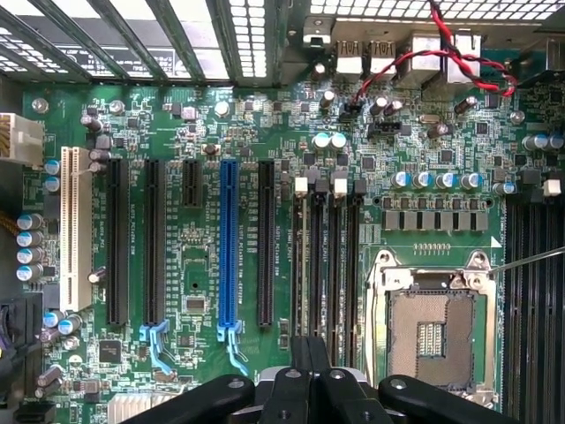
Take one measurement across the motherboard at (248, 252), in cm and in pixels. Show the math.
Actual size ≈ 27.1 cm
Endpoints: (21, 254), (503, 250)
Apparent size = √((503 − 21)² + (254 − 250)²) = 482 px
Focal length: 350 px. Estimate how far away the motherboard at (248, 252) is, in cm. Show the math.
Depth = focal length × actual size / apparent size = 350 × 27.1 / 482 = 19.7 cm
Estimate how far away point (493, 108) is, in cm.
20.2
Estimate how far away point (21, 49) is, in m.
0.156
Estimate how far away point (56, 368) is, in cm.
19.3
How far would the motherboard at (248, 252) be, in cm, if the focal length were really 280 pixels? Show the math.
Depth = focal length × actual size / apparent size = 280 × 27.1 / 482 = 15.7 cm
